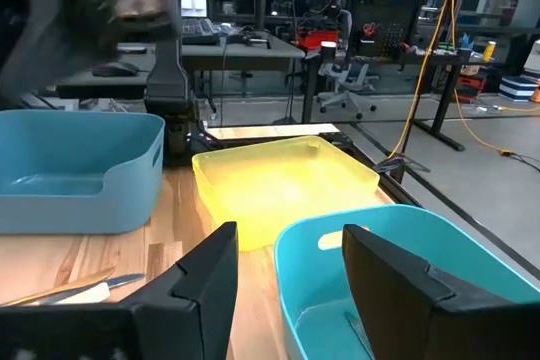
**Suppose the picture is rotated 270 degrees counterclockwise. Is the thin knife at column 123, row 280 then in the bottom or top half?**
top

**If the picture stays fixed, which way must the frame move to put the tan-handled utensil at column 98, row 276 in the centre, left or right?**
left

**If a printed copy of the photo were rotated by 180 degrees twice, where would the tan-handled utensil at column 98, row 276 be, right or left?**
left

